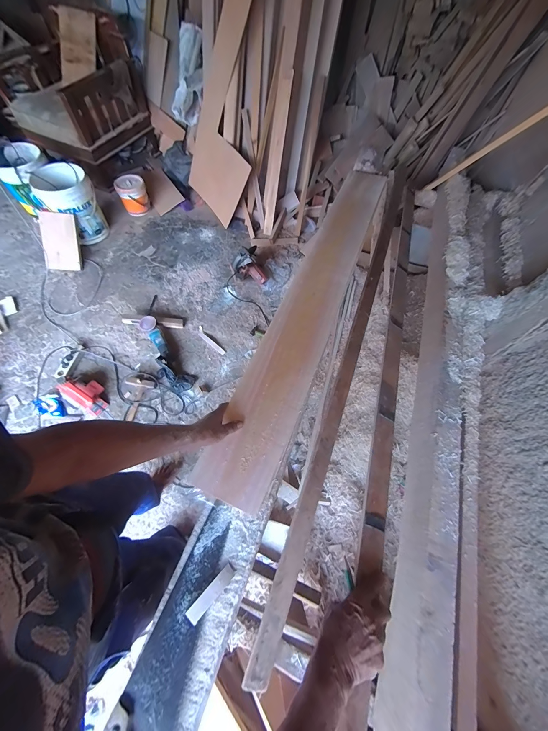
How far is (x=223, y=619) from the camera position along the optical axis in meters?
0.500

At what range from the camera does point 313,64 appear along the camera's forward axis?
1.679 m

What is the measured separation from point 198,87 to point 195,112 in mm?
159

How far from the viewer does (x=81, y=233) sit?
1.781m

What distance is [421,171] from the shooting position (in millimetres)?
1735

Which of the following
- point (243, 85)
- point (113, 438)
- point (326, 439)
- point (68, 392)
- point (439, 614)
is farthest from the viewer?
point (243, 85)

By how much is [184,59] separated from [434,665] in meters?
3.105

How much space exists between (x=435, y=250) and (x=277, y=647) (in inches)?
71.94

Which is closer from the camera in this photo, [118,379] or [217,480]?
[217,480]

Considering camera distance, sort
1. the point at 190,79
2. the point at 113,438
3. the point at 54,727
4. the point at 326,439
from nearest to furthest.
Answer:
1. the point at 54,727
2. the point at 113,438
3. the point at 326,439
4. the point at 190,79

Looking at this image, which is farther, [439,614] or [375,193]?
[375,193]

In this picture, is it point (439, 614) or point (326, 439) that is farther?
point (326, 439)

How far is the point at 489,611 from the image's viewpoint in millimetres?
670

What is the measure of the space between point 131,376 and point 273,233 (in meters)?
1.387

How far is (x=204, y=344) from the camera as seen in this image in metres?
1.575

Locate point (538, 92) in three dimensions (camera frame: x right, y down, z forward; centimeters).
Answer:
(136.8, -141.1, 140.4)

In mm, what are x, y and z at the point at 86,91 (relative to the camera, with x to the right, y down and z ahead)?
(-1134, -1659, 1643)

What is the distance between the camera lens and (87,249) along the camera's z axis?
183.4 cm

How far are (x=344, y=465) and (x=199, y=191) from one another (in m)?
2.198

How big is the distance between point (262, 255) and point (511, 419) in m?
1.642

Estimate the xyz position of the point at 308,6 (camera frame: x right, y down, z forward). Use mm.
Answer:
(195, -2034, 1536)

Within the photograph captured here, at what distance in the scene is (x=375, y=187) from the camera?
115.9 cm

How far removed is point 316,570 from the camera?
1.068 m
